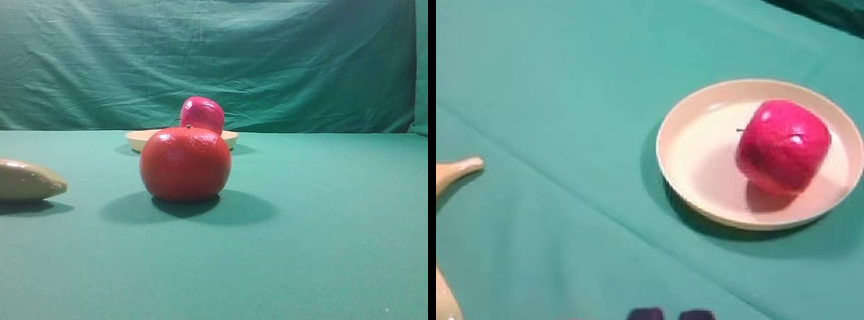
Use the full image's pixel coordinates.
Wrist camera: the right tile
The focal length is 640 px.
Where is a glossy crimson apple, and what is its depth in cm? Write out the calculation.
Pixel: (784, 146)
Edge pixels: (758, 189), (805, 110)
Size in the image = sqrt((805 - 758)**2 + (189 - 110)**2) = 92 px
True size ~ 7.6 cm
Distance from the camera = focal length * true size / size in the image = 640 * 7.6 / 92 = 52.9 cm
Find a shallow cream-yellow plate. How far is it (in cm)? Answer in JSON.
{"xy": [699, 152], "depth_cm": 59.4}
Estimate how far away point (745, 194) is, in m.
0.558
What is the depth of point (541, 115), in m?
0.647
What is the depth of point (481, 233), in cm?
54.5
